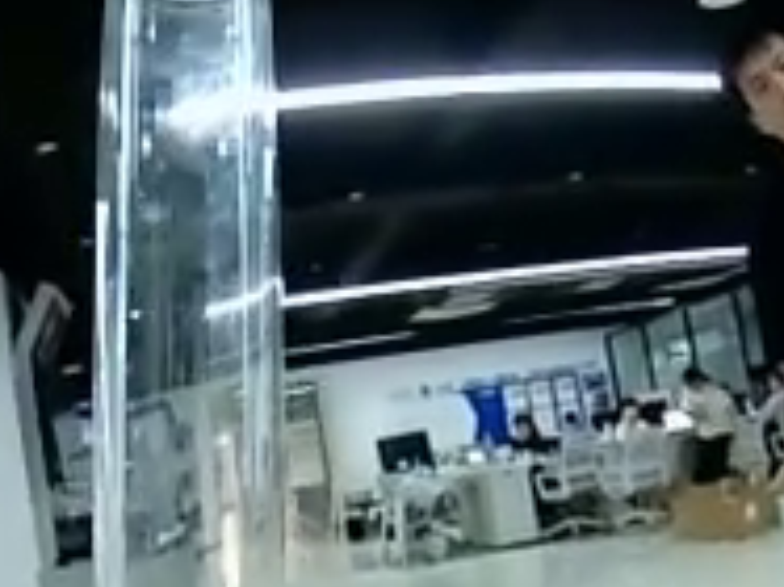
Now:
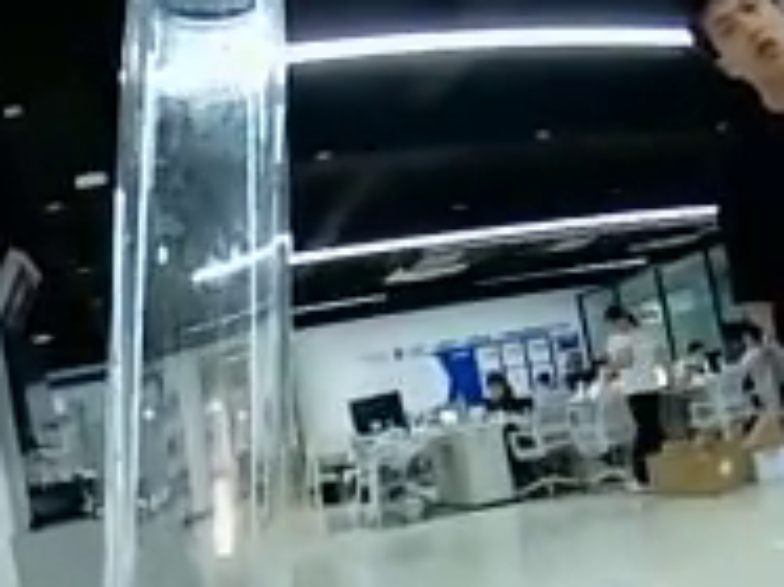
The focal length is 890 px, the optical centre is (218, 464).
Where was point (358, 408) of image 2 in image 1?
[385, 446]
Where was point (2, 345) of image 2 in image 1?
[32, 377]
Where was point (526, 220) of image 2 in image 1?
[553, 260]
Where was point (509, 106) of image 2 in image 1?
[539, 147]
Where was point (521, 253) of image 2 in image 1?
[549, 293]
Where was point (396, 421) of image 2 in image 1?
[422, 460]
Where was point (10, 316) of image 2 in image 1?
[41, 348]
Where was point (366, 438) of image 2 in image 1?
[393, 476]
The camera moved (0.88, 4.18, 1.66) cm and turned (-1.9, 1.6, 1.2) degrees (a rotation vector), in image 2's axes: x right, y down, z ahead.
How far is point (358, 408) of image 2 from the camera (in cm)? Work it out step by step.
In image 1: (385, 446)
Lens distortion: small
Corrected for the turn = (385, 446) rotated by (1.9, -1.6, -1.2) degrees = (359, 413)
Disparity in y = 413 − 408 = 5 px, too small to triangulate
Depth by eye ≈ 544.4 cm
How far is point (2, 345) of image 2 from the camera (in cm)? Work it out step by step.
In image 1: (32, 377)
Lens distortion: small
Corrected for the turn = (32, 377) rotated by (1.9, -1.6, -1.2) degrees = (3, 351)
Disparity in y = 351 − 345 = 6 px, too small to triangulate
Depth by eye ≈ 513.5 cm
